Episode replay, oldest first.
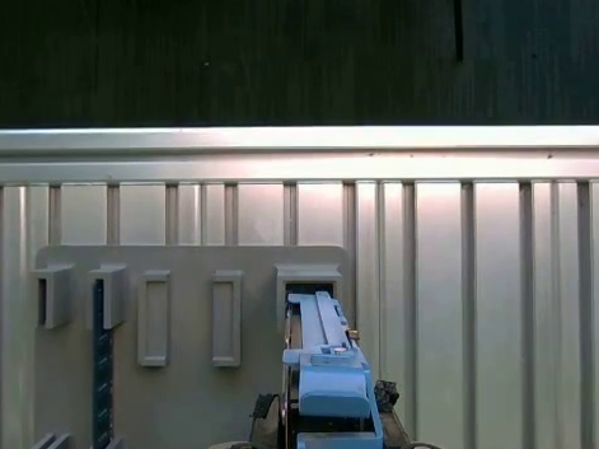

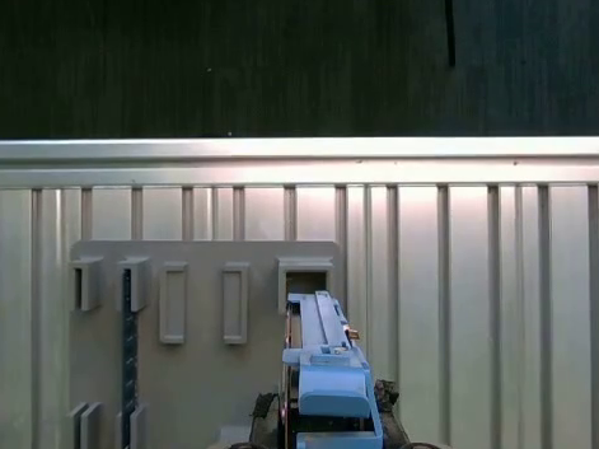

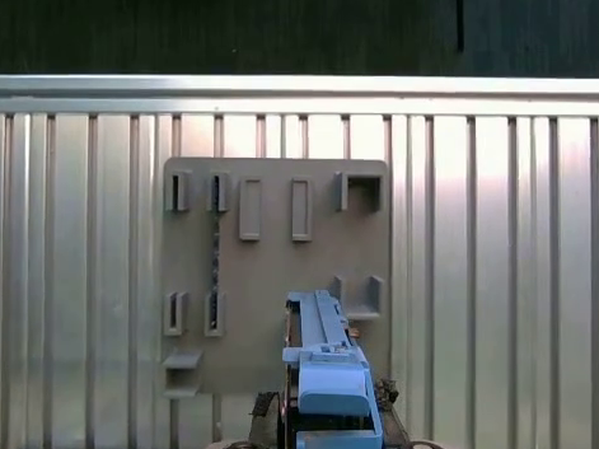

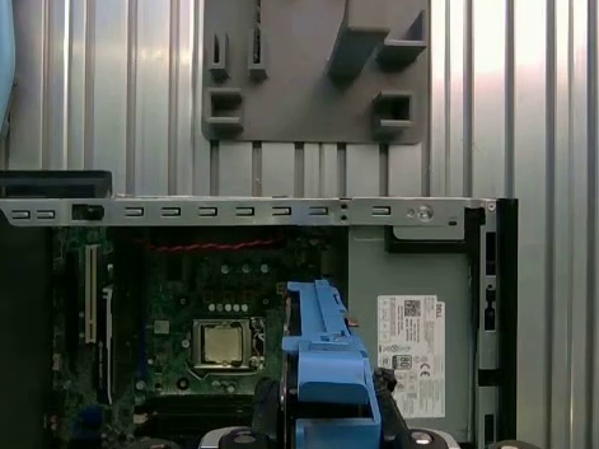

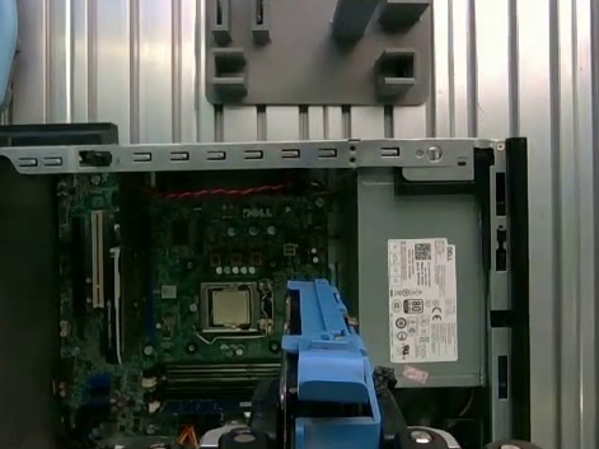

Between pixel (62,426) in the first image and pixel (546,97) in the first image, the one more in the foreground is pixel (62,426) in the first image.
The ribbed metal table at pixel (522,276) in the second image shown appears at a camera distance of 0.40 m.
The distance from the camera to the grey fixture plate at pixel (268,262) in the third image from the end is 0.46 m.
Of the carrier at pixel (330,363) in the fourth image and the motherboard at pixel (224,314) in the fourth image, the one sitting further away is the motherboard.
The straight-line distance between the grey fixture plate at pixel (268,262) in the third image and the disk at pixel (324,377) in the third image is 0.33 m.
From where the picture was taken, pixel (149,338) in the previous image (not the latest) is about 0.45 m away.
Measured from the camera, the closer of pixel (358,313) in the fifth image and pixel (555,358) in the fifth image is pixel (358,313) in the fifth image.
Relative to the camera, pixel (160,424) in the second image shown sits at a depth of 0.38 m.
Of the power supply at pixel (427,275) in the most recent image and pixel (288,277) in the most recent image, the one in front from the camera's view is the power supply at pixel (427,275) in the most recent image.
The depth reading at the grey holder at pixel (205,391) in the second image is 0.38 m.
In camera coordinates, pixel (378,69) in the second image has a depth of 1.20 m.
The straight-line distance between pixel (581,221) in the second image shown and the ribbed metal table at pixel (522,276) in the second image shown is 0.06 m.
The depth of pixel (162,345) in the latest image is 0.45 m.
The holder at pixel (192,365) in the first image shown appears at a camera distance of 0.33 m.
